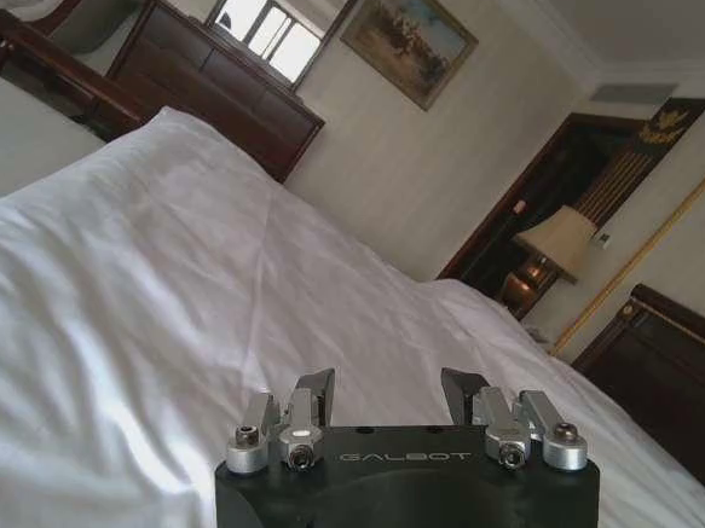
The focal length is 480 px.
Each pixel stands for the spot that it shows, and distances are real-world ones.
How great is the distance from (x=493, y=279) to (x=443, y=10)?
2.023 m

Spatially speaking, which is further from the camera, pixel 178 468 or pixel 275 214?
pixel 275 214

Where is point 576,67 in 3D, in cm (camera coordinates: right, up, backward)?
(168.9, 148.8, -357.3)

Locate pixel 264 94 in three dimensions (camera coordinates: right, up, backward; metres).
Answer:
(-0.522, 1.003, -2.864)

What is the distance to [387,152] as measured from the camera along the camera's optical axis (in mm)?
3571

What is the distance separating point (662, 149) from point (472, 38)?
58.66 inches

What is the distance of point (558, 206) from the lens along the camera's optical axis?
11.920 ft

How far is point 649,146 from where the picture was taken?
9.053 ft

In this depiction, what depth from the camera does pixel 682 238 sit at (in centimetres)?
226.8

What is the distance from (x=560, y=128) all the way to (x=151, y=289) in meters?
3.759

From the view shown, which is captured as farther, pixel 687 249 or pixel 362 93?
pixel 362 93

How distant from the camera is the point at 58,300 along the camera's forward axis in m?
0.406

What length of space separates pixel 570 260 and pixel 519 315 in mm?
468

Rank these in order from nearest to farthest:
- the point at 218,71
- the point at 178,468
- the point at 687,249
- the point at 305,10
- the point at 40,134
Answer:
1. the point at 178,468
2. the point at 40,134
3. the point at 687,249
4. the point at 218,71
5. the point at 305,10

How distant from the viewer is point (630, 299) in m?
2.240

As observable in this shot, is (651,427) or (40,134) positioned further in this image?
(651,427)

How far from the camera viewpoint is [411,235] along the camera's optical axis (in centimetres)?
382.9

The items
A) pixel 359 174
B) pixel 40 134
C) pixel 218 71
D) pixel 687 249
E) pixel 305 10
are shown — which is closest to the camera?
pixel 40 134

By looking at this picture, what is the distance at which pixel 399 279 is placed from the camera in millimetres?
1655

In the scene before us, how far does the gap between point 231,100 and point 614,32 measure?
2.510 meters

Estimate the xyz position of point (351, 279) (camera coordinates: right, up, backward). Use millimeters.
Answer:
(-2, -37, -1116)

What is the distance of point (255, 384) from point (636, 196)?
110.88 inches

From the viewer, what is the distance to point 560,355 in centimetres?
249.5
